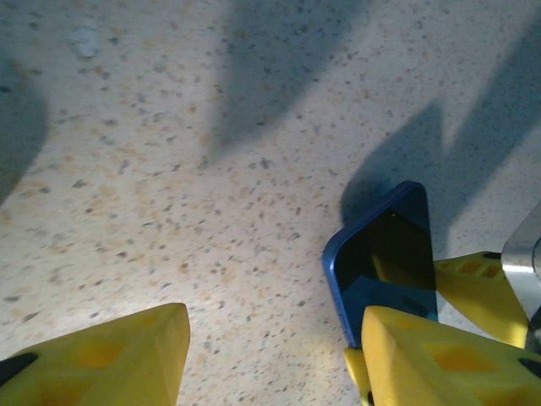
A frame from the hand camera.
What's the distance between the surface at (483, 268) and the surface at (415, 297)? No need to be exact. around 39 millimetres
What's the distance between the surface at (470, 318) and the surface at (232, 79)? No need to be exact. around 190 millimetres
What's the distance between the surface at (437, 178) and the surface at (144, 348)? No need to be exact. around 210 millimetres
Depth estimate for the surface at (470, 318), please. No need to be exact. around 194 millimetres
I want to know how far the surface at (232, 79) is from the camera. No need to be exact. around 121 millimetres
Check whether the distance from the camera to the surface at (415, 297) is below 300 millimetres. Reply YES or NO. YES
